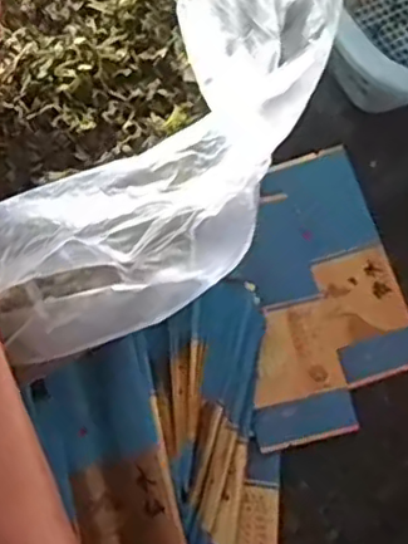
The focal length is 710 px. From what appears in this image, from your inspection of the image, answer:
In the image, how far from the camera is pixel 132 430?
14.20 inches

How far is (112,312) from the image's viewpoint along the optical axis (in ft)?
0.980

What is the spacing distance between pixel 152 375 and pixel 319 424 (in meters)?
0.096

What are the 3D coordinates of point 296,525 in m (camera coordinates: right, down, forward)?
(0.045, 0.125, 0.391)

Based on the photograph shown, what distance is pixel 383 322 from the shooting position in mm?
421

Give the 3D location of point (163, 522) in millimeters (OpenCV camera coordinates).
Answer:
(-20, 112, 349)

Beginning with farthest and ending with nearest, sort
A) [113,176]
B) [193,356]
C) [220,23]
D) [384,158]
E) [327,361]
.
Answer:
[384,158]
[327,361]
[193,356]
[220,23]
[113,176]

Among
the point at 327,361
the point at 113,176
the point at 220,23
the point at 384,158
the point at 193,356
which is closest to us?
the point at 113,176

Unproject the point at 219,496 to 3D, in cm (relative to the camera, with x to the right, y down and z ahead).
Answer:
(0.6, 10.7, 37.1)

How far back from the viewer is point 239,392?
14.87 inches

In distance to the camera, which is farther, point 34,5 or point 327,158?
point 327,158

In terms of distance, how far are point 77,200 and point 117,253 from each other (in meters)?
0.026

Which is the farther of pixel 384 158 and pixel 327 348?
pixel 384 158

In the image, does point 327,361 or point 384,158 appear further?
point 384,158

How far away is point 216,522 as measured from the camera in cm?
37.0

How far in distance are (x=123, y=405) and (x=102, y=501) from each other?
46 millimetres

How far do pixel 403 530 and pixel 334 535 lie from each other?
0.037 metres

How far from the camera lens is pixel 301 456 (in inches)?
15.62

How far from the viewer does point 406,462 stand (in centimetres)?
40.8

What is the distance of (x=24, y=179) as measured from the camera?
315 mm

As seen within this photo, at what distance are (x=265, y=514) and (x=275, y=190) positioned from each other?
171mm

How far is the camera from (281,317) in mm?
406

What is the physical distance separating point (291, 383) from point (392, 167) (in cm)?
15.2
